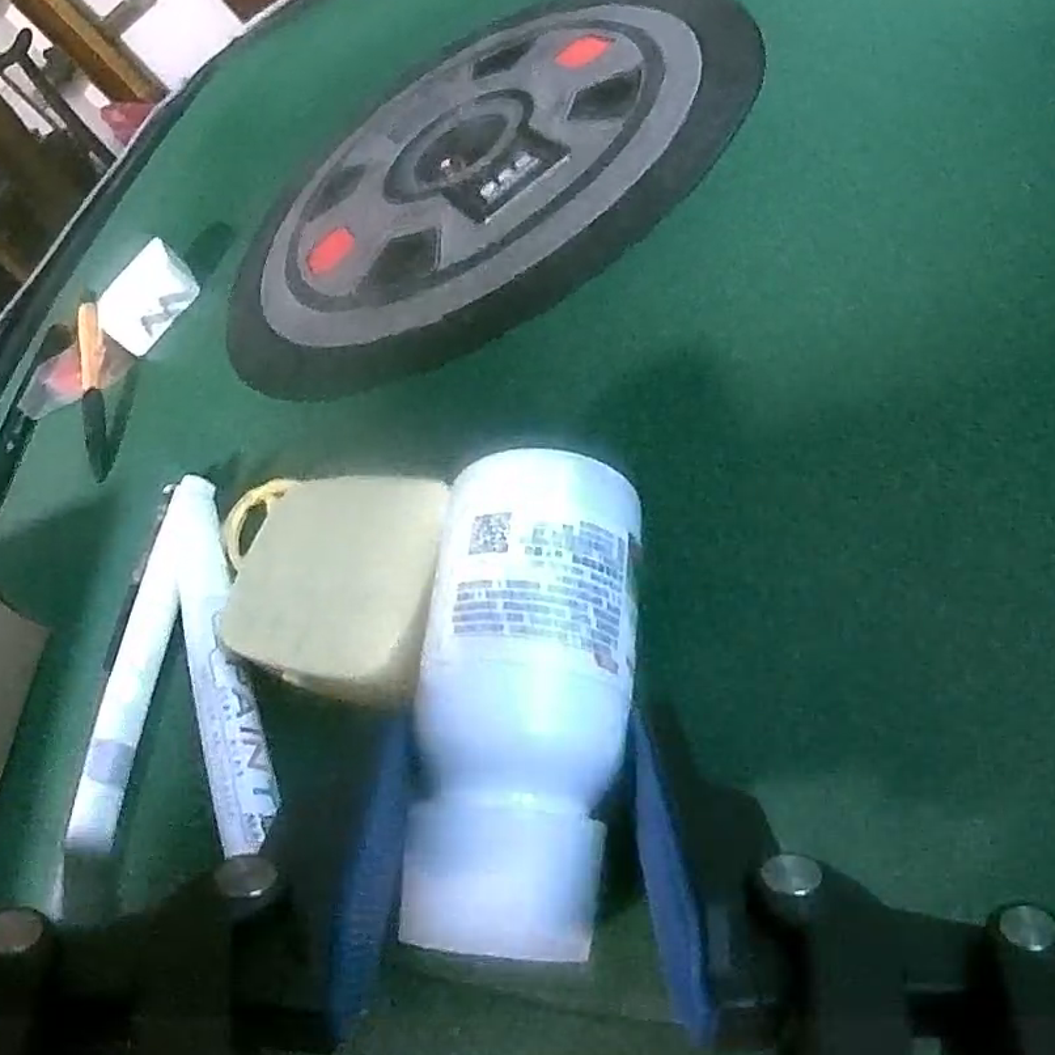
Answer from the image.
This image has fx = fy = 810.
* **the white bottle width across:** 3.2 centimeters
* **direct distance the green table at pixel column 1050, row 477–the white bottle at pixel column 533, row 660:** 9.2 centimeters
